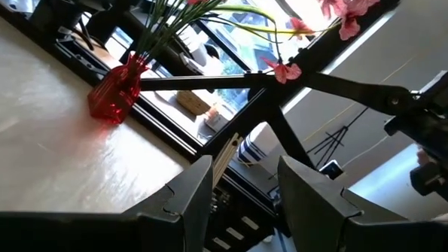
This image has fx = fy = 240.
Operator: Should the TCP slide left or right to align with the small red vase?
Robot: Left
